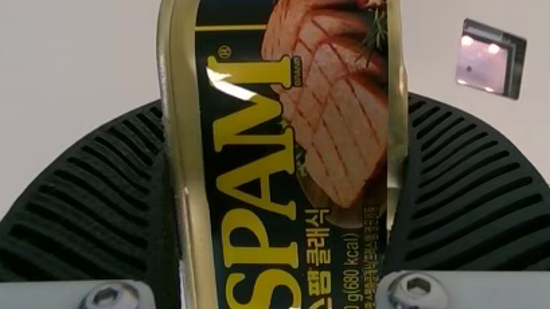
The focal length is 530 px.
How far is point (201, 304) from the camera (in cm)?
11.2
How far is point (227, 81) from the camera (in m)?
0.10
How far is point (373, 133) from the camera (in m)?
0.10
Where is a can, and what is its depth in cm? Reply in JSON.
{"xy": [284, 94], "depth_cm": 10.3}
